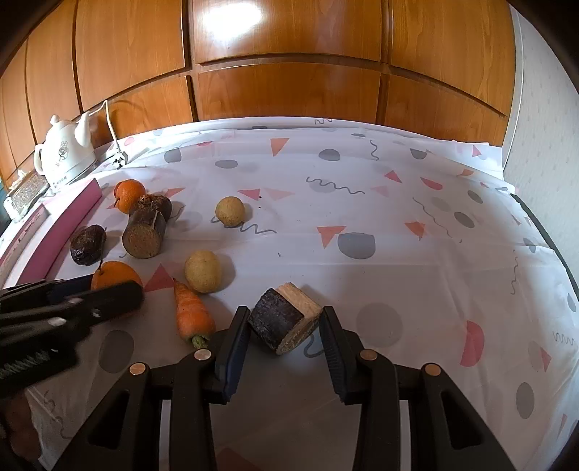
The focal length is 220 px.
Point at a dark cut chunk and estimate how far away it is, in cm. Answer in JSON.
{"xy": [283, 319], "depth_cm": 10.0}
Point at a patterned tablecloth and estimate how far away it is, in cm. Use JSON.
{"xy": [362, 188], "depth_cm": 23.6}
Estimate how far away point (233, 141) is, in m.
0.29
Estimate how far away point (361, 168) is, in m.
0.27
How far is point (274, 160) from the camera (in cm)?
28.2
